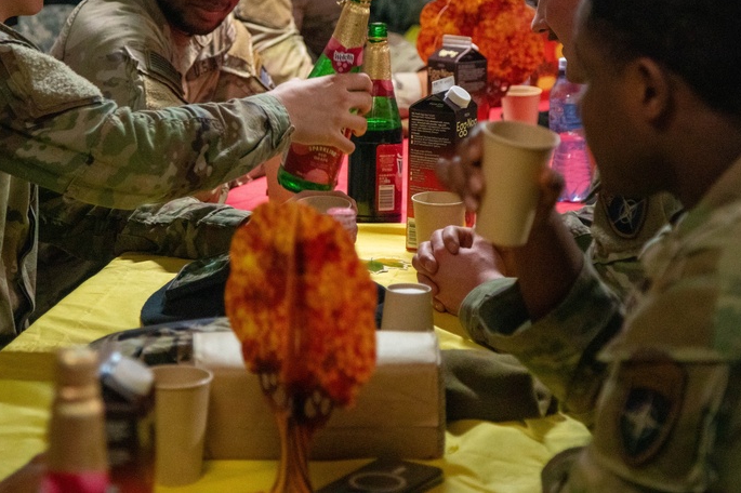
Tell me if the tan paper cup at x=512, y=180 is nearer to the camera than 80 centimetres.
nope
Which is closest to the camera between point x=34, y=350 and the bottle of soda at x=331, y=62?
Point x=34, y=350, it seems.
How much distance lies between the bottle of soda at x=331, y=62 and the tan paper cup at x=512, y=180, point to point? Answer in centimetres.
72.3 centimetres
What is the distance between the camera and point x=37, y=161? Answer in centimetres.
Approximately 191.0 centimetres.
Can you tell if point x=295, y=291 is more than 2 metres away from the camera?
nope
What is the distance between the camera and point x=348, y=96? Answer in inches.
It's about 82.1 inches away.
